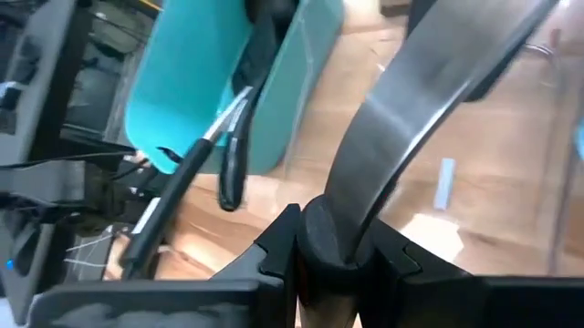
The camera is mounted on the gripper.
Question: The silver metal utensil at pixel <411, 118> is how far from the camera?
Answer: Estimated at 2.1 inches.

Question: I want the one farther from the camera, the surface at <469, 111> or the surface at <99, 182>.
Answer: Looks like the surface at <99, 182>.

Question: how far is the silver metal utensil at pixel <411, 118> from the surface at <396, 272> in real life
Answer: approx 1.2 inches

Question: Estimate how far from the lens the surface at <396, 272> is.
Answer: Its depth is about 2.4 inches.

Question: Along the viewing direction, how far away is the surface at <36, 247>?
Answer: I'd say 27.5 inches.

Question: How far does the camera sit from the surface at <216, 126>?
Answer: Its depth is about 10.4 inches.

